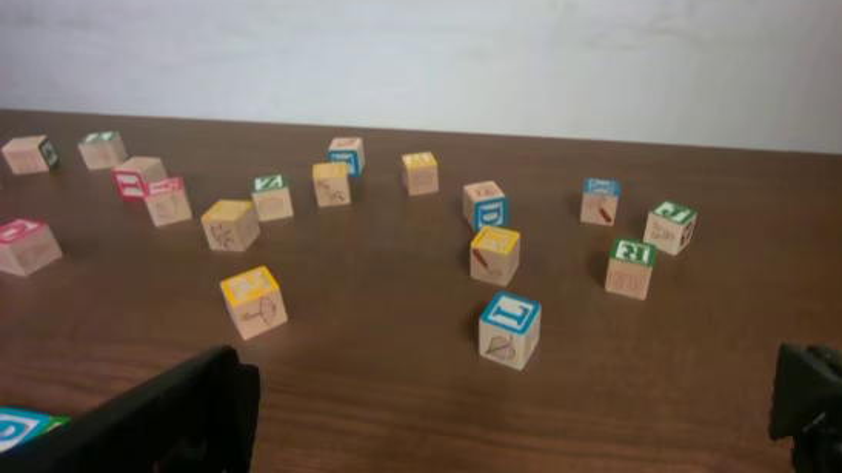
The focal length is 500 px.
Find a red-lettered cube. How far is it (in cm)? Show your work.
Pixel: (28, 244)
Edge pixels: (30, 219), (30, 273)
Span in pixels = 273 - 219 = 54 px
Actual span ≈ 4.3 cm
Depth = focal length × actual span / span in pixels = 500 × 4.3 / 54 = 39.8 cm
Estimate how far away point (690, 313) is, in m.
0.358
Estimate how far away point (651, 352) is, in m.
0.326
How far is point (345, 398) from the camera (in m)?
0.290
